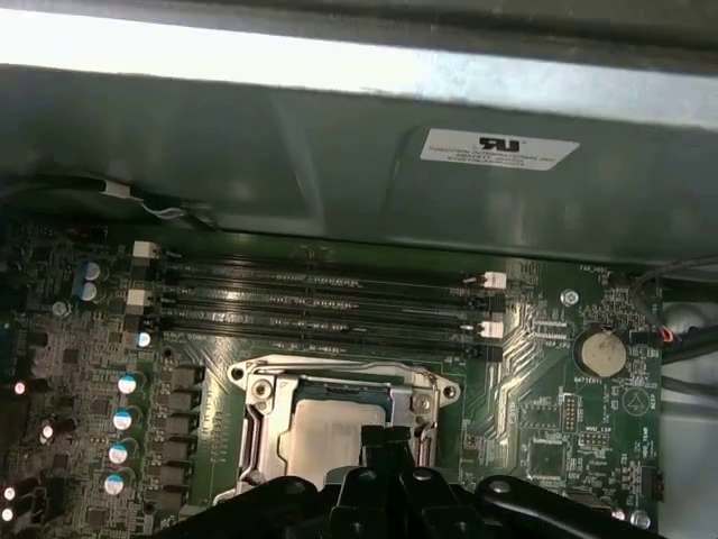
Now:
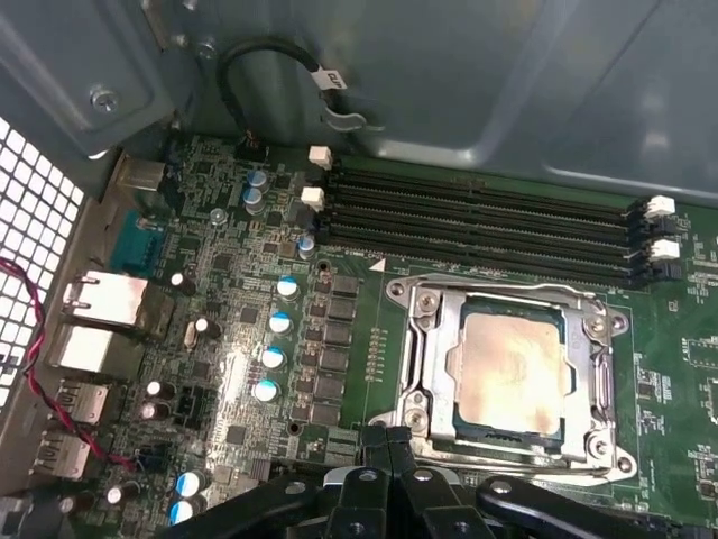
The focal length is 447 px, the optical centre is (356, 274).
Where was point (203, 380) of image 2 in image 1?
[64, 470]
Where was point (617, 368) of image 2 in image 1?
[445, 436]
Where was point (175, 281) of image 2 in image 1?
[19, 390]
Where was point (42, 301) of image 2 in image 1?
out of view
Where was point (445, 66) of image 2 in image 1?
[232, 186]
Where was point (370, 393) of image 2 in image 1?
[215, 473]
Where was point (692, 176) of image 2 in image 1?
[531, 245]
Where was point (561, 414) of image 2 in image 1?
hidden
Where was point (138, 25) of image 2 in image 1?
out of view
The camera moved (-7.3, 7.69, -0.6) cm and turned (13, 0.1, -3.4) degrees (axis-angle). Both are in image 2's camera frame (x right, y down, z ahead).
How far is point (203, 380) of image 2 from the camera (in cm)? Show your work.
Match in image 1: (64, 470)
Lens distortion: small
With the camera's turn undone = (64, 470) rotated by (-13, -0.1, 3.4) degrees = (7, 586)
Disparity in y = 586 − 380 = 206 px
Pixels from centre = 586 − 274 = 312 px
Depth = (focal length × move down − pixels from centre × move ahead) ÷ disparity = (447 × 7.69 − 312 × (-0.6)) ÷ 206 = (3437.43 − (-187.2)) ÷ 206 = 3624.63 ÷ 206 = 17.6 cm
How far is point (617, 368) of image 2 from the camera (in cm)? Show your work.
Match in image 1: (445, 436)
Lens distortion: small
With the camera's turn undone = (445, 436) rotated by (-13, -0.1, 3.4) degrees = (441, 569)
Disparity in y = 569 − 368 = 201 px
Pixels from centre = 569 − 274 = 295 px
Depth = (focal length × move down − pixels from centre × move ahead) ÷ disparity = (447 × 7.69 − 295 × (-0.6)) ÷ 201 = (3437.43 − (-177)) ÷ 201 = 3614.43 ÷ 201 = 18.0 cm
